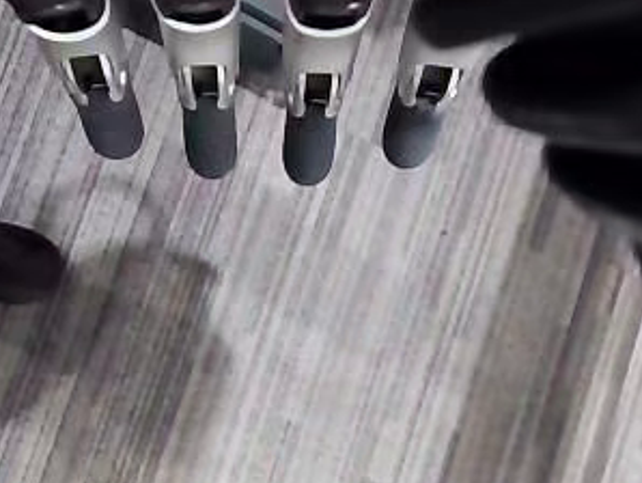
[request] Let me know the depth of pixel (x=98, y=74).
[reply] Maybe 0.139 m.
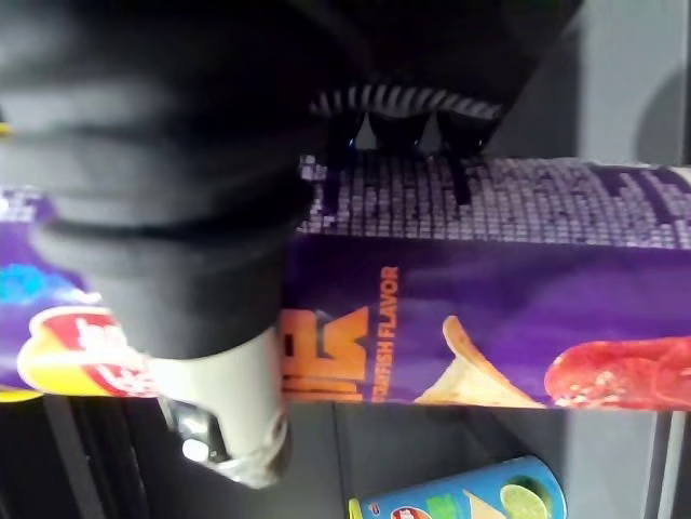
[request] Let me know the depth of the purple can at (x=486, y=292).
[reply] Maybe 0.075 m.
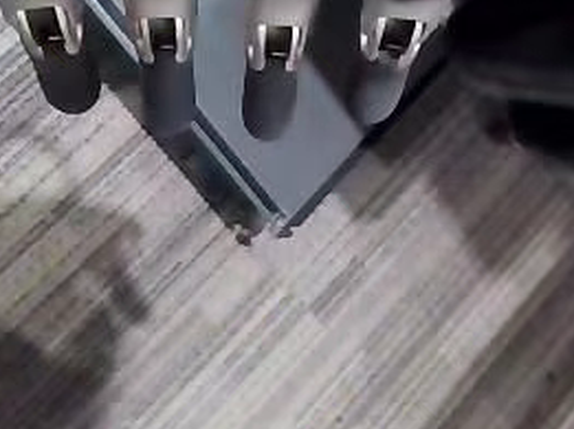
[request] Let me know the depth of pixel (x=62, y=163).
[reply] Maybe 0.587 m.
